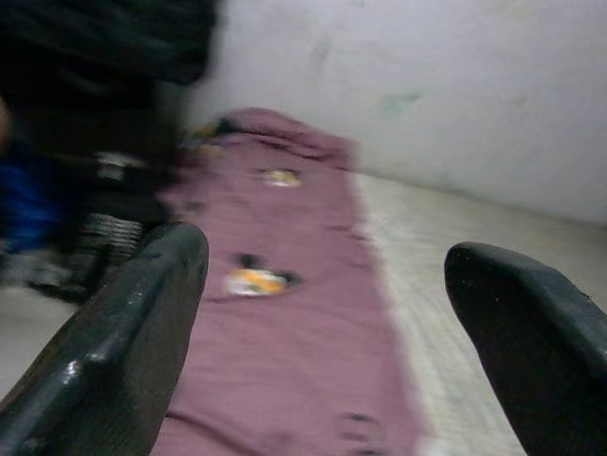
What depth does the camera see point (x=515, y=301) at? A rough figure will do. Tell me briefly. Around 74 millimeters.
What's the z-distance of point (x=559, y=398) from the camera? A rough figure will do. Tell me briefly. Maybe 63 millimeters.
How much more distant from the viewpoint is point (x=222, y=412) than point (x=524, y=414)? A rough figure will do. Tell me briefly. 412 millimeters, approximately.
Is point (x=321, y=56) farther from the camera than point (x=94, y=240)? yes
How far is point (x=357, y=246) from where the picture was taken? A rough figure will do. Tell me briefly. 923 millimeters, roughly.
